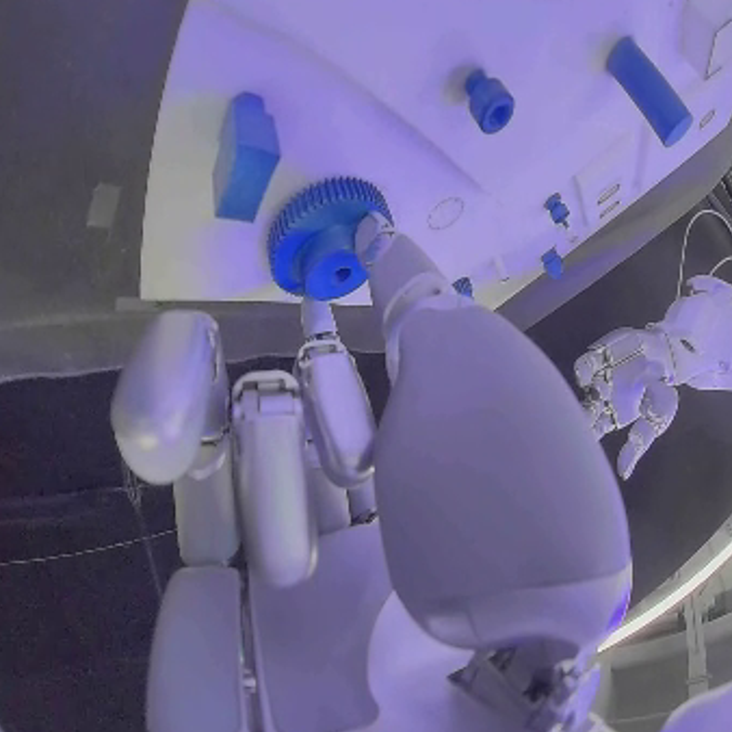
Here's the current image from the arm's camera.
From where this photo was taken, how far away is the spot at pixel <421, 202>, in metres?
~0.140 metres.
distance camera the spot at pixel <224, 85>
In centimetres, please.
~6.5 centimetres.
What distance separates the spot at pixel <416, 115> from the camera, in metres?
~0.082 metres.
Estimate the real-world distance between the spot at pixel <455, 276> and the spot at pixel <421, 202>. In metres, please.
~0.106 metres.
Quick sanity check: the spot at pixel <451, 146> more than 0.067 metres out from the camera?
Yes.
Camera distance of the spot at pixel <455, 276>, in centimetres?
~23.5 centimetres.
